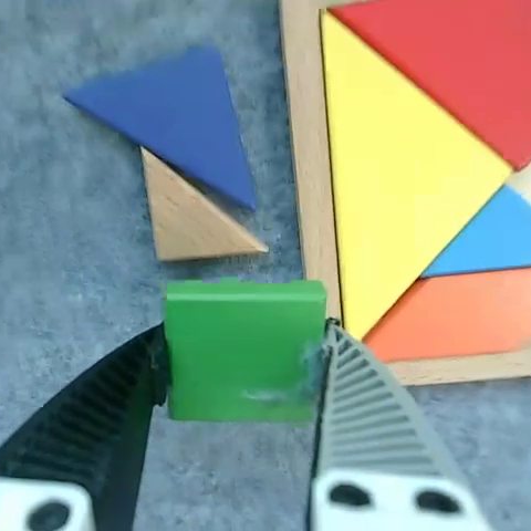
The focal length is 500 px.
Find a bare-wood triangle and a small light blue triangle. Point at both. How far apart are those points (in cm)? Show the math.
Bare-wood triangle: pixel (186, 222), depth ~ 14.9 cm
Small light blue triangle: pixel (502, 238), depth ~ 14.3 cm
Difference across the image ~ 9.1 cm
Depth difference = 14.9 - 14.3 = 0.6 cm
Total distance = sqrt(difference across the image**2 + depth difference**2) = sqrt(9.1**2 + 0.6**2) = 9.1 cm
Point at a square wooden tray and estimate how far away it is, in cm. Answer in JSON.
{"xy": [301, 167], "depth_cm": 14.3}
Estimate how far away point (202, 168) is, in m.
0.145
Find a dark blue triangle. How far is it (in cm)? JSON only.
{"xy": [169, 116], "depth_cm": 14.2}
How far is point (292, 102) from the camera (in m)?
0.139
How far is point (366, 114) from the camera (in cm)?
13.8
